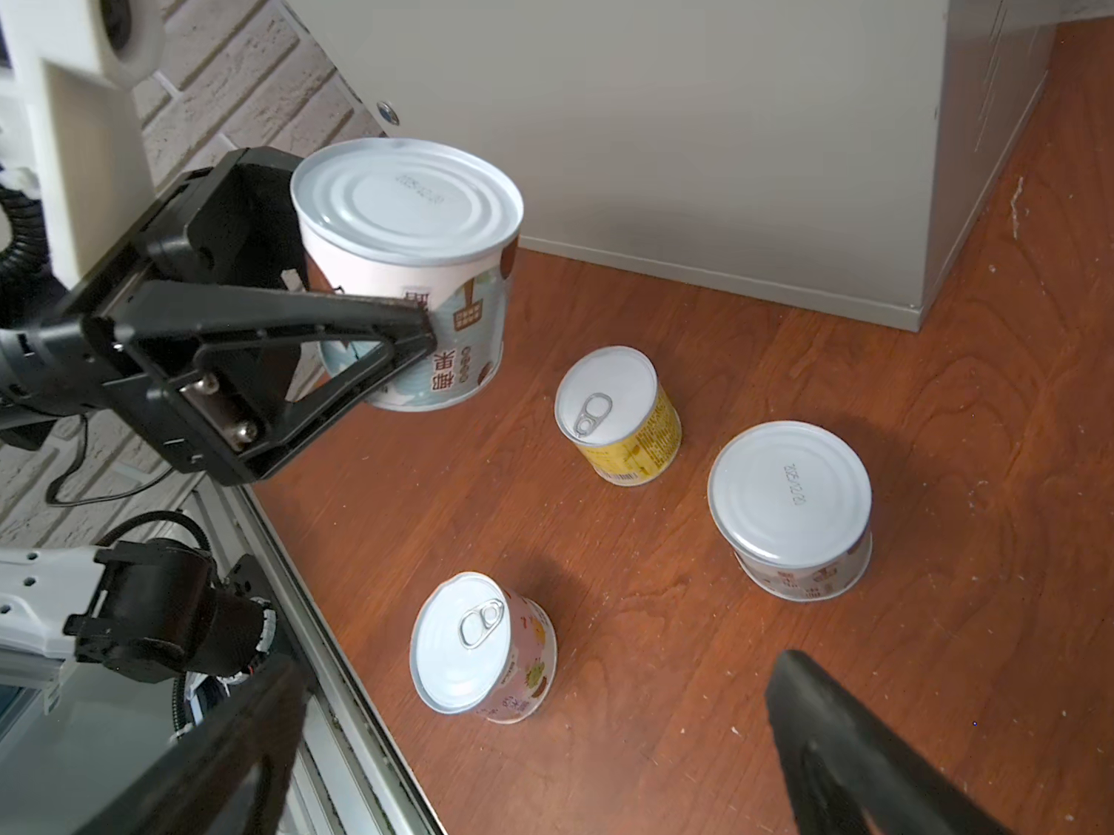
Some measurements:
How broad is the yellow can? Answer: 6.7 cm.
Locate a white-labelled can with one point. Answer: 409,270
